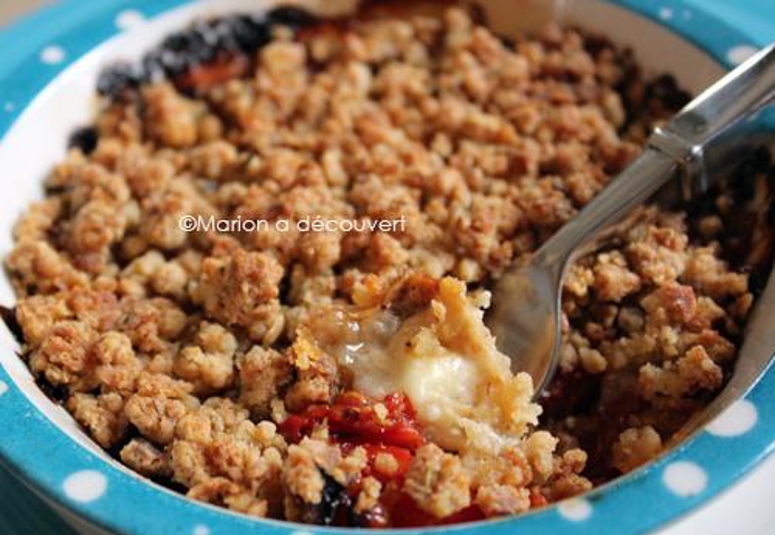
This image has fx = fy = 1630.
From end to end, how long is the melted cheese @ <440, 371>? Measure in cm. 3.9cm.
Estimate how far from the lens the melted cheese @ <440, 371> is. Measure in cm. 29.0cm.
